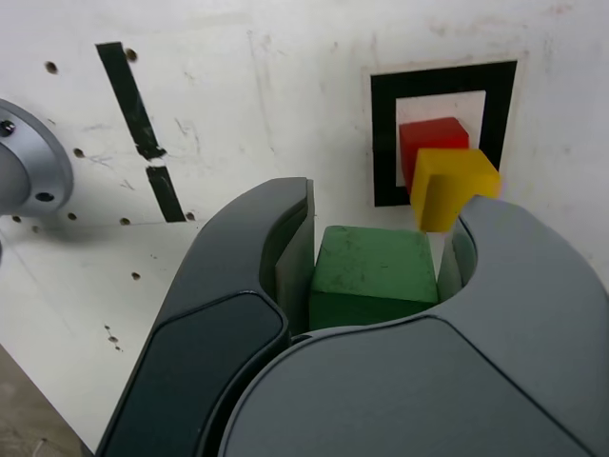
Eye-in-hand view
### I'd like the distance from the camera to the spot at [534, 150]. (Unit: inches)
10.9in

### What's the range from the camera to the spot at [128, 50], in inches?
10.3in

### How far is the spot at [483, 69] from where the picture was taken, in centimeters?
24.9cm

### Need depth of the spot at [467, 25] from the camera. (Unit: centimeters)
23.5cm

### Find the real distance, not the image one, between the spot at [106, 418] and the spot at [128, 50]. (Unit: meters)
0.541m

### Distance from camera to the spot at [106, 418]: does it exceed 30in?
No

